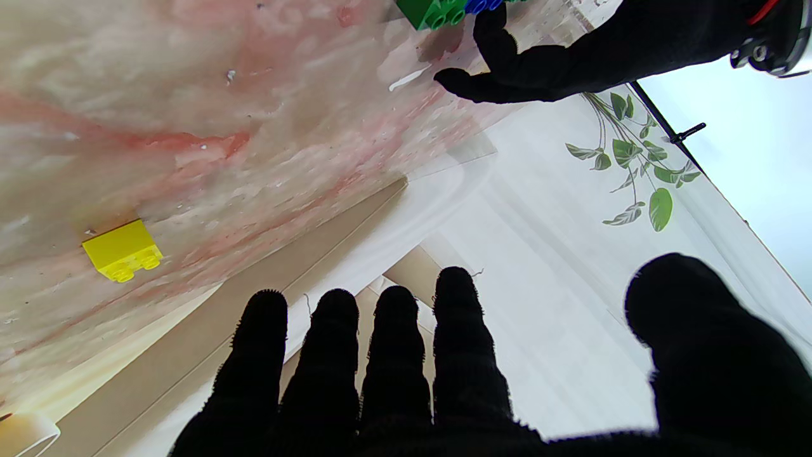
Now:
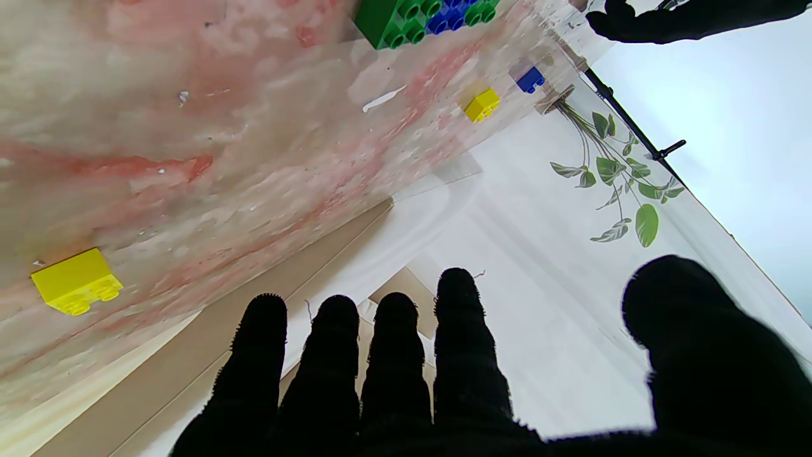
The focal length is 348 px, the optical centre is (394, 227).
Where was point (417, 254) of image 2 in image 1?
[430, 234]
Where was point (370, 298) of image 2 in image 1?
[384, 275]
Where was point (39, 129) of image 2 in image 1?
[104, 106]
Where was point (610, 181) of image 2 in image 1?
[625, 164]
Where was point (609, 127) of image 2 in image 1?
[628, 109]
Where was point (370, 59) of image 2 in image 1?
[401, 38]
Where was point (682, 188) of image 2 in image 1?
[699, 172]
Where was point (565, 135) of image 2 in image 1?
[582, 116]
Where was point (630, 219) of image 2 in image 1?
[644, 203]
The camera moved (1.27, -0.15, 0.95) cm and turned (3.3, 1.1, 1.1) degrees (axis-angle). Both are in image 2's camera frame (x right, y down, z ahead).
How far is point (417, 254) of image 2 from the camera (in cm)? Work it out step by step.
In image 1: (430, 234)
Lens distortion: small
Without the rotation = (430, 234) rotated by (-3.3, -1.1, -1.1) degrees = (424, 253)
Shift in x = 424 - 417 = 7 px, too small to triangulate
Depth by eye ≈ 63.0 cm
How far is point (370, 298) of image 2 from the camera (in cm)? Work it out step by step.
In image 1: (384, 275)
Lens distortion: small
Without the rotation = (384, 275) rotated by (-3.3, -1.1, -1.1) degrees = (378, 296)
Shift in x = 378 - 370 = 8 px, too small to triangulate
Depth by eye ≈ 57.8 cm
